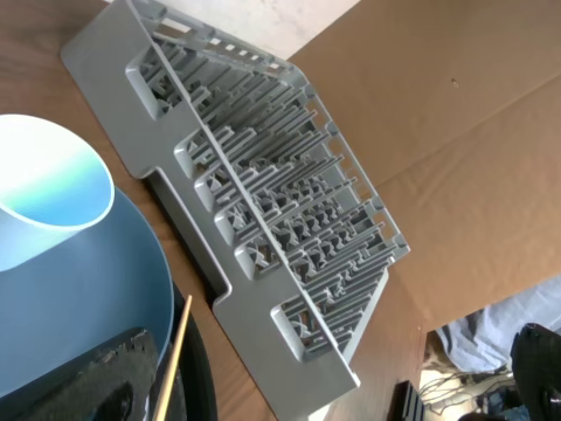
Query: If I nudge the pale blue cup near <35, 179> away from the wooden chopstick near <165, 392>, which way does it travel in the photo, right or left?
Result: left
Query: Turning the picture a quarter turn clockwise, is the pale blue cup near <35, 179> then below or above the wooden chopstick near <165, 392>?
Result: above
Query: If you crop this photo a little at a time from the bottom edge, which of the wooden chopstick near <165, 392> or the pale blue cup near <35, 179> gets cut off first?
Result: the wooden chopstick
